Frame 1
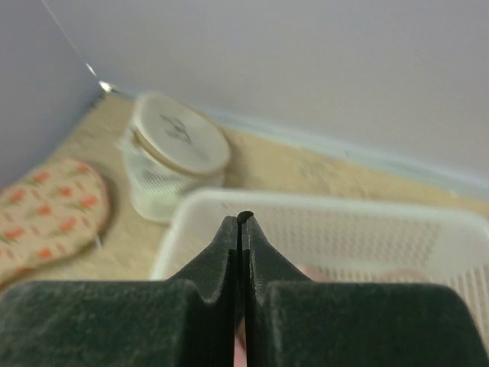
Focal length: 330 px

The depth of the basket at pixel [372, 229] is 38 centimetres.
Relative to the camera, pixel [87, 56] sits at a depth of 69 centimetres.
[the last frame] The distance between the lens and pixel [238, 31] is 45 centimetres.
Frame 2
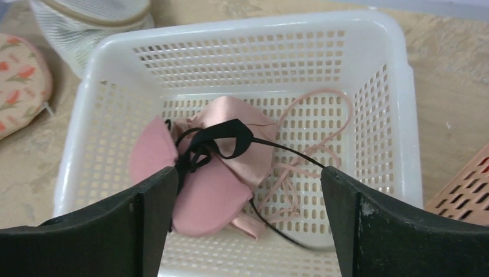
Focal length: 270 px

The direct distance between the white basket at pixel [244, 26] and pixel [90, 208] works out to 24 centimetres.
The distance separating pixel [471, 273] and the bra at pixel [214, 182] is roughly 24 centimetres.
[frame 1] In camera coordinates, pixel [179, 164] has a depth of 43 centimetres.
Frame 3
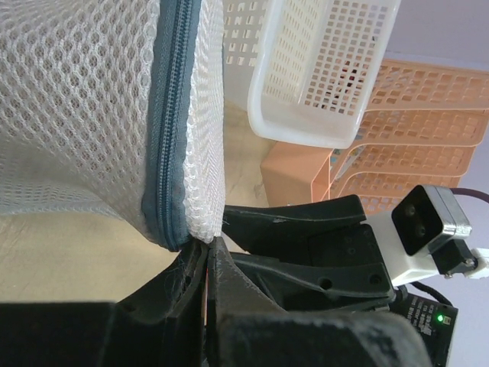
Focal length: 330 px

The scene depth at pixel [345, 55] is 52 centimetres.
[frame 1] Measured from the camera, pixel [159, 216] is 49 centimetres away.
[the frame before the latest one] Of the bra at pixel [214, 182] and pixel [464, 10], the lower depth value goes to the bra at pixel [214, 182].
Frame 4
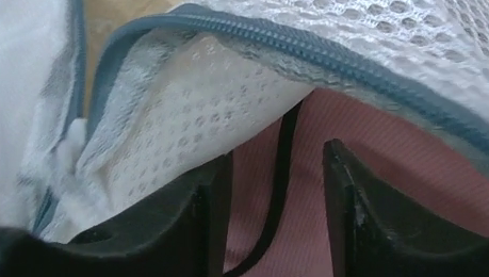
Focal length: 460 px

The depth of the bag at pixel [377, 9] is 10 centimetres.
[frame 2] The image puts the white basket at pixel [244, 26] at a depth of 28 centimetres.
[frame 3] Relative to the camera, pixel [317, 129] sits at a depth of 47 centimetres.
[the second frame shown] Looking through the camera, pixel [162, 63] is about 34 centimetres away.
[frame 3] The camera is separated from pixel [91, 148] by 11 centimetres.
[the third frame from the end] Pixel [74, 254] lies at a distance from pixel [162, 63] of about 31 centimetres.
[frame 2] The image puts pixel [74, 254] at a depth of 6 centimetres.
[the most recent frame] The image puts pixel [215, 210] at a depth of 11 centimetres.
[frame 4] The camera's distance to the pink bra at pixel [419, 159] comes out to 17 centimetres.
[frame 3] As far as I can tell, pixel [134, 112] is 10 centimetres from the camera.
